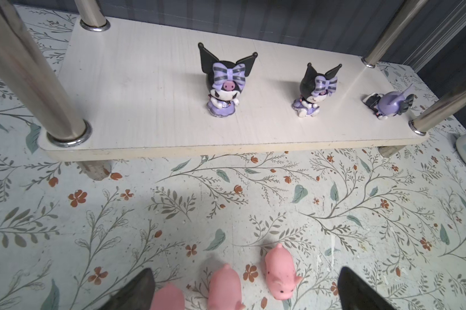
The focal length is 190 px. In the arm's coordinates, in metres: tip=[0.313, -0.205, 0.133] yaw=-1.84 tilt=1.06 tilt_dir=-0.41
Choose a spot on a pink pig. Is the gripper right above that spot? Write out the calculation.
Pink pig: pixel (225, 305)
Going straight down, the gripper lands at: (218, 290)
Offset right in the image: about 0.007 m
Offset up in the image: about -0.011 m
Image right, in the arm's axes = (cos(yaw), sin(yaw)) = (cos(-1.84), sin(-1.84)) = (-0.266, -0.964)
Image up, in the arm's axes = (-sin(yaw), cos(yaw)) = (0.964, -0.266)
Move = offset right * image right + offset up * image up = 0.007 * (-0.266, -0.964) + (-0.011) * (0.964, -0.266) = (-0.012, -0.004) m
Target = tip + move = (0.313, -0.205) + (-0.012, -0.004) = (0.301, -0.209) m
Distance to move = sqrt((-0.012)^2 + (-0.004)^2) = 0.013 m
Lined up (within 0.02 m)? 0.013 < 0.02, so yes
